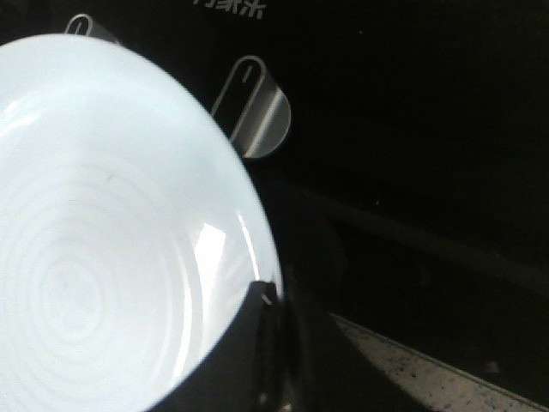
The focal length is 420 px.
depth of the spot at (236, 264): 138 mm
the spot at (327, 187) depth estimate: 211 mm
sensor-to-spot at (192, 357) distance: 144 mm
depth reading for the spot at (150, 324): 149 mm
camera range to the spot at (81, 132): 160 mm
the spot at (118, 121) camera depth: 154 mm
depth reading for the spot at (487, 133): 195 mm
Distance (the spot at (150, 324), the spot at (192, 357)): 19 mm
